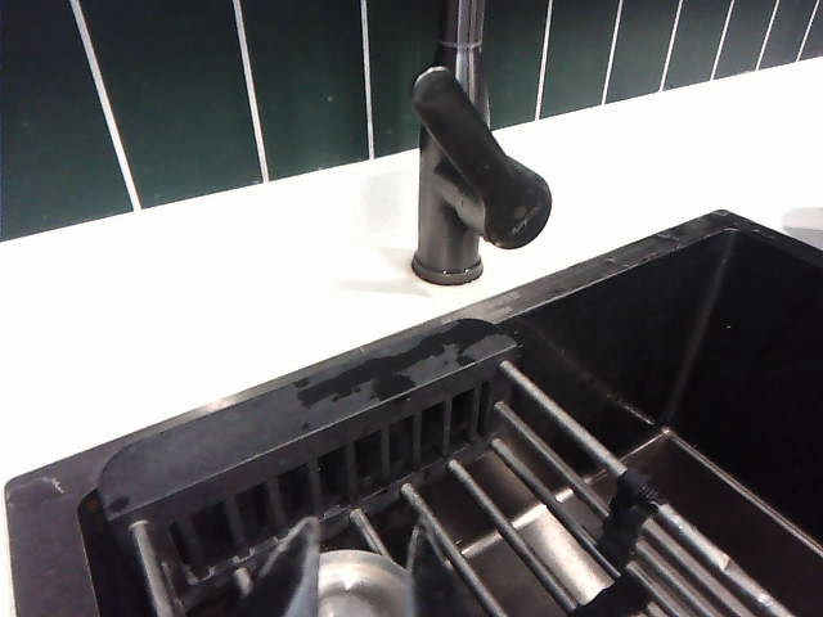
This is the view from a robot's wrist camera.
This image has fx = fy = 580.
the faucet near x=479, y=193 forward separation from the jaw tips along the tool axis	224mm
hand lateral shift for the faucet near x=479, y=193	Right by 36mm
